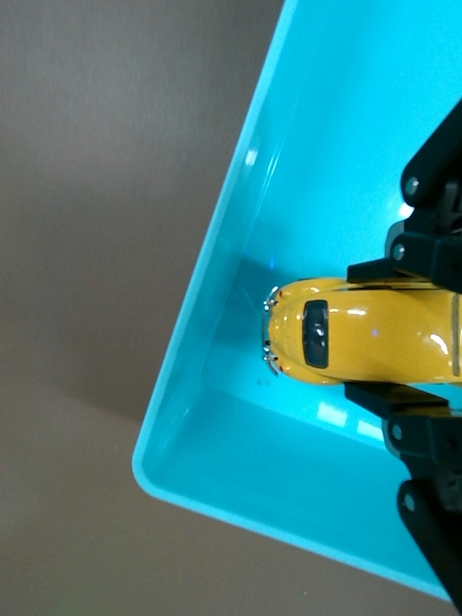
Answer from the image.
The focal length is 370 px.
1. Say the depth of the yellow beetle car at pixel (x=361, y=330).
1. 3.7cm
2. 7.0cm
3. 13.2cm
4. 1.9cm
3
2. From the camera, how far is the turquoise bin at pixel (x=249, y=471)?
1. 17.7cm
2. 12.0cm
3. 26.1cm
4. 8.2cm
1
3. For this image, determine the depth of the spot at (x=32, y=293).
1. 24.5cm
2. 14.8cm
1
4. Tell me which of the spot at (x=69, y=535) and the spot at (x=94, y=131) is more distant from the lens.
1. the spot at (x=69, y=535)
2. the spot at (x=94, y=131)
1
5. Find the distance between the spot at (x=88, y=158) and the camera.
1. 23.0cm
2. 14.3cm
1
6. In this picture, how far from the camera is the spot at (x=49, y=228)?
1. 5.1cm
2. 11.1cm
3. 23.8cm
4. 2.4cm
3
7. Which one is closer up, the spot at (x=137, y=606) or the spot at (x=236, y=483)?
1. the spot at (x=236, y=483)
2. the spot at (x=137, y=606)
1
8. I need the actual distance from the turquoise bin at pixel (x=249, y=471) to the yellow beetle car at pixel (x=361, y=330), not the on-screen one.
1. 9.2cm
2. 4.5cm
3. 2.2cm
1
